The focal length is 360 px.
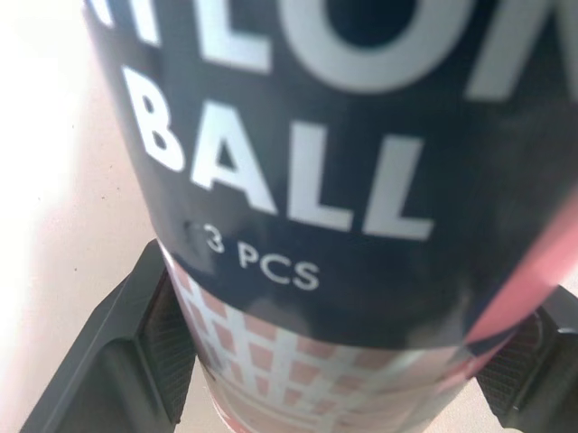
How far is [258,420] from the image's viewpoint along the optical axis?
0.219ft

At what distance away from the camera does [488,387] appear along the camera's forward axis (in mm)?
70

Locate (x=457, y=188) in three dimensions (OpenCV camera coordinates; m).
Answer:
(0.018, -0.003, 0.038)

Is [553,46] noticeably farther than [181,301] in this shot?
No

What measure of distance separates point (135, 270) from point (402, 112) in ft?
0.176

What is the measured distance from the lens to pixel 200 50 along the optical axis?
3.6 cm

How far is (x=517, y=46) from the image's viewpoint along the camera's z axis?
0.104ft

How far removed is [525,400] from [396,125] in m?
0.058

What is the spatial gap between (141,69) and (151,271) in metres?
0.036

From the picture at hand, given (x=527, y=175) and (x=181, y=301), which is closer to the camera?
(x=527, y=175)

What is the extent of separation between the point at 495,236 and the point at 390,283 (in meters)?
0.014

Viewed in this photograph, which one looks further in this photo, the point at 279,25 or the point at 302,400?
the point at 302,400

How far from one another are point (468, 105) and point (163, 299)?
54 mm

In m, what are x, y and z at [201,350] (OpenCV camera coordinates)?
(-0.016, 0.024, 0.064)

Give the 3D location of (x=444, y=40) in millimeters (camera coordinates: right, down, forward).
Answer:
(14, -16, 31)

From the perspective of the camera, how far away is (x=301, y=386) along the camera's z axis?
0.186 ft

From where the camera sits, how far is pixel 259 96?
36mm

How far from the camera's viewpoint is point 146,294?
60 mm

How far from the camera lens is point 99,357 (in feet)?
0.177

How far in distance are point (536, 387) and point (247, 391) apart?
1.93 inches

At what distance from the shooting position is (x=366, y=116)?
3.5 cm
